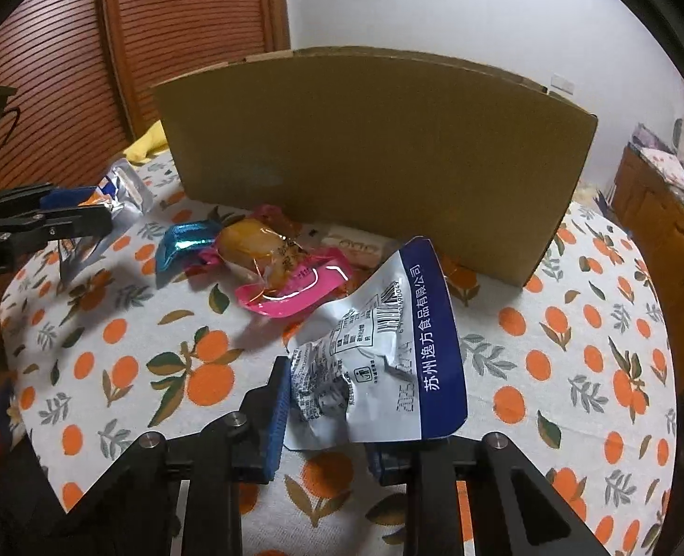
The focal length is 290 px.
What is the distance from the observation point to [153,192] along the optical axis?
273mm

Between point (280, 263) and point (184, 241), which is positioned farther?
point (184, 241)

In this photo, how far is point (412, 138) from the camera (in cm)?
13.3

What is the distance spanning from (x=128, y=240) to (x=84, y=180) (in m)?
0.650

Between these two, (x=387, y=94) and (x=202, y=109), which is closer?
(x=387, y=94)

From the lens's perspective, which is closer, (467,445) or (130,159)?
(467,445)

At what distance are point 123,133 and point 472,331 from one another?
0.961 meters

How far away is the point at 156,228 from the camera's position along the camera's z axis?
8.73 inches

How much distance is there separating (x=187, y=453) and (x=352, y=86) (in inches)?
6.57

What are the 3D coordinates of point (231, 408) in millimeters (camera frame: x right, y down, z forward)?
(-52, 62, 120)

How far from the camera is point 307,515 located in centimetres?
8.7

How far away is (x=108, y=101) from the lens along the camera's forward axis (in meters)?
0.494

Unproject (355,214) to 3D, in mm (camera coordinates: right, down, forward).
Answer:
(9, -42, 187)

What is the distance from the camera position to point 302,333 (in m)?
0.127

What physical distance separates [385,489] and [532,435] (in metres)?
0.079

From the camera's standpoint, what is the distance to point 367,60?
0.360ft

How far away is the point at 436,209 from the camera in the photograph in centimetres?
15.9

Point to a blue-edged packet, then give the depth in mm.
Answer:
(376, 355), 83 mm
